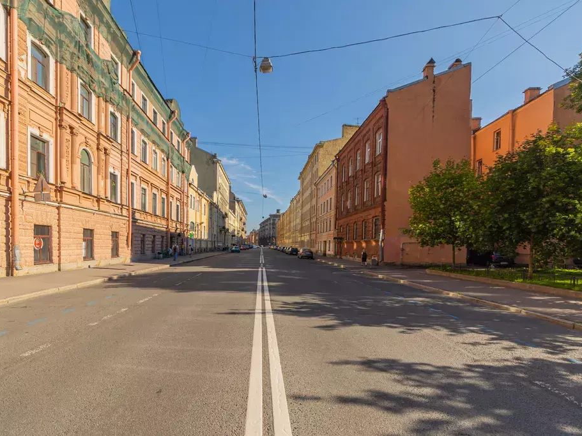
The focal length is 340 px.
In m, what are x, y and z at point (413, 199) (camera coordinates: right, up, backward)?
(7.37, 1.12, -20.78)

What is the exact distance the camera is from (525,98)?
30219 millimetres

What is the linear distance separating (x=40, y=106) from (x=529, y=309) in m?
19.9

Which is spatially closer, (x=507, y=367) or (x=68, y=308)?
(x=507, y=367)

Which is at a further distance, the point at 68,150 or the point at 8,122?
the point at 68,150

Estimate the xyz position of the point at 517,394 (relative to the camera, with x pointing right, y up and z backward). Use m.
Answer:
(2.51, -1.96, -3.84)

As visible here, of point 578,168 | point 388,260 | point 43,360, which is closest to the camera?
point 43,360

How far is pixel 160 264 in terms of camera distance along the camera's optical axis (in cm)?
2397

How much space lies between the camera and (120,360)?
15.0 feet

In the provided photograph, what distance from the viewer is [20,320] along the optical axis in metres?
6.82

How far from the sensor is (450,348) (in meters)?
5.47

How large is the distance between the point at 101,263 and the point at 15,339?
54.3 ft

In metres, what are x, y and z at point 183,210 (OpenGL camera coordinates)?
(-13.23, 0.86, -41.02)

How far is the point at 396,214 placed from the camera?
91.1 ft

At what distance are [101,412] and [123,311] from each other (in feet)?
17.0

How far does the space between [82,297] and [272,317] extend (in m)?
6.30

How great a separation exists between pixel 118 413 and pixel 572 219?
601 inches

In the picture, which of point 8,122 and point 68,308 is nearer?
point 68,308

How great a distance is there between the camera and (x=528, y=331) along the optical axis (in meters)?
6.86

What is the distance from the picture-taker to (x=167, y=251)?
109 ft

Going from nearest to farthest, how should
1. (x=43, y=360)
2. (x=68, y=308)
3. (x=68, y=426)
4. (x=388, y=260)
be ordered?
(x=68, y=426)
(x=43, y=360)
(x=68, y=308)
(x=388, y=260)

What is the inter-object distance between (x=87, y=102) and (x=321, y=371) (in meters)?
21.2

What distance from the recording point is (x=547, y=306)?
9.29 m
